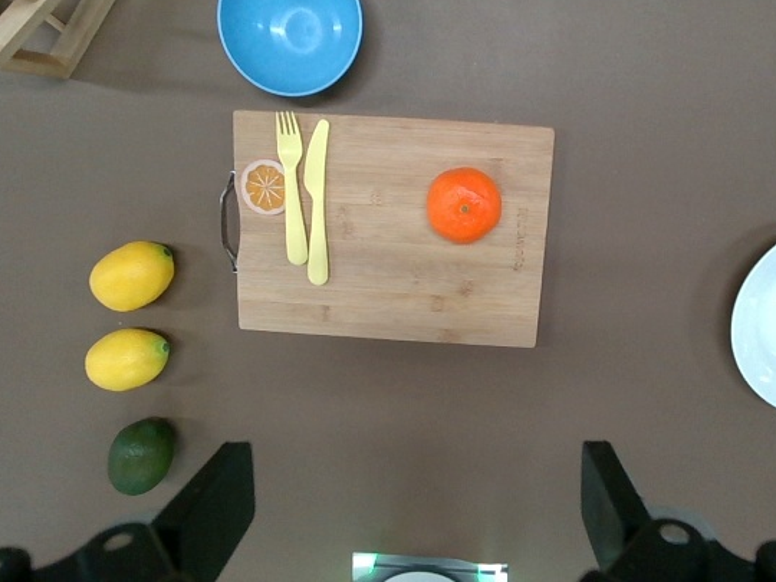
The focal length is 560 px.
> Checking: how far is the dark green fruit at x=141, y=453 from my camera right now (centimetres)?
60.6 cm
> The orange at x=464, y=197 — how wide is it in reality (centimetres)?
7.0 cm
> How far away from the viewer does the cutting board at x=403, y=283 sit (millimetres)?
605 mm
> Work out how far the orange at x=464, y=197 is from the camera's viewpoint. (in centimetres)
52.5 cm
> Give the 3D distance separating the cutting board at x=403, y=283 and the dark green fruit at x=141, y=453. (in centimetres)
34.3 cm
